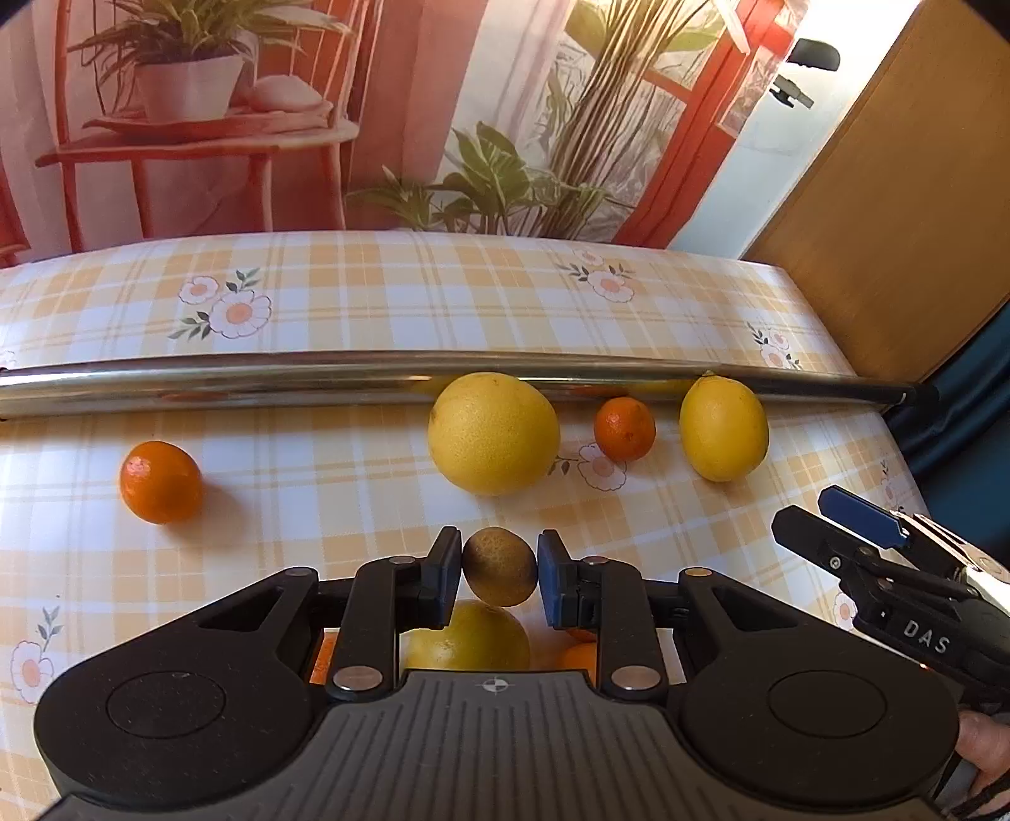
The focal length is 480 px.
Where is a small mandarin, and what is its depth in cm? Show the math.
Pixel: (623, 429)
Edge pixels: (624, 396), (624, 464)
Span in the image = 464 - 396 = 68 px
True span: about 3.7 cm
Distance from the camera = focal length * true span / span in the image = 480 * 3.7 / 68 = 26.1 cm
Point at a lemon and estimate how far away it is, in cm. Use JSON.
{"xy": [724, 427], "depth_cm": 24.1}
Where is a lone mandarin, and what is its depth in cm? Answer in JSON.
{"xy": [161, 481], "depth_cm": 15.5}
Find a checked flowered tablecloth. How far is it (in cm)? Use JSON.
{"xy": [354, 297], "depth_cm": 27.2}
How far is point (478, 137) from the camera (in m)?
0.508
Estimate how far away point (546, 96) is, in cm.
46.3
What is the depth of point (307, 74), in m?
0.385
